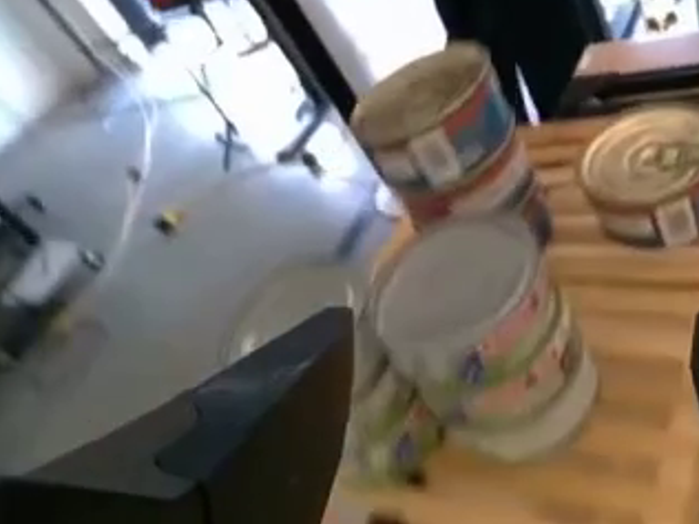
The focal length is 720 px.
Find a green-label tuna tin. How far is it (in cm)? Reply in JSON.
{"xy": [472, 317], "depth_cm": 30.3}
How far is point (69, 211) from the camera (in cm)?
321.6
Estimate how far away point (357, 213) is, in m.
2.29
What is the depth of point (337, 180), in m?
2.47
